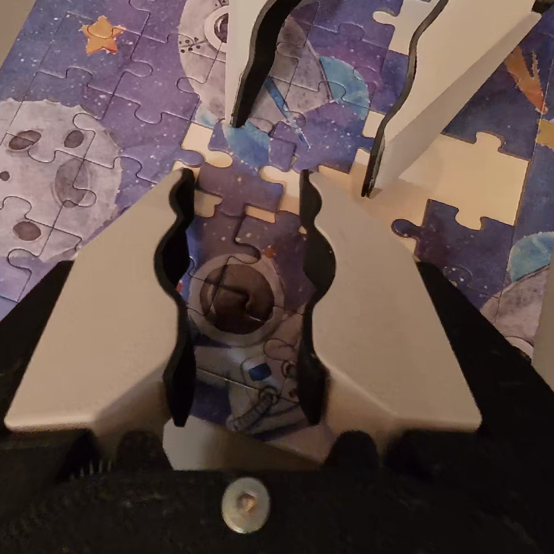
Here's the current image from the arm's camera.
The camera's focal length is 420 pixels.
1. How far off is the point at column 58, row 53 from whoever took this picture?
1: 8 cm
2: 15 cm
2: 15 cm
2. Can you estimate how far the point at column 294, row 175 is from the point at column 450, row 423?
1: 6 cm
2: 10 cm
2: 10 cm
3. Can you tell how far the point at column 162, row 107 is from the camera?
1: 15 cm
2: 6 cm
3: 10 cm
1: 15 cm
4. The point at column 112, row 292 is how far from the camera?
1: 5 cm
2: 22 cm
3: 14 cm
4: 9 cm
4: 9 cm
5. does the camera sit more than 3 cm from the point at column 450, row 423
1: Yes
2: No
1: Yes
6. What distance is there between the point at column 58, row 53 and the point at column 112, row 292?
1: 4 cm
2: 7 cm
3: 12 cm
3: 12 cm
